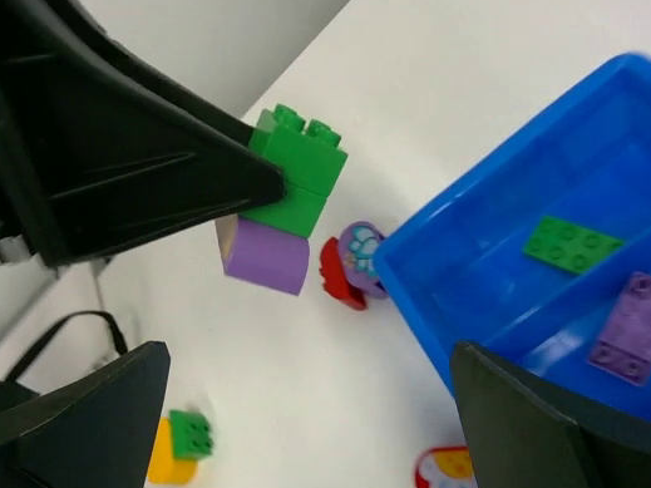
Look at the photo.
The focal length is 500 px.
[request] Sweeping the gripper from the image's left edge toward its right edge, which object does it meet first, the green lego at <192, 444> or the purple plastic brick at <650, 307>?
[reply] The green lego.
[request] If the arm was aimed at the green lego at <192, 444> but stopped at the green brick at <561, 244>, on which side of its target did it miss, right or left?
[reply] Right.
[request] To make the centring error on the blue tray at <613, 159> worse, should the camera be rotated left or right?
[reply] Left.
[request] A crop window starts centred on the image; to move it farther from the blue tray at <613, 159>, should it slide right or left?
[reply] Left.
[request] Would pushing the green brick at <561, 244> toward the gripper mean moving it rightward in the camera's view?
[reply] No.
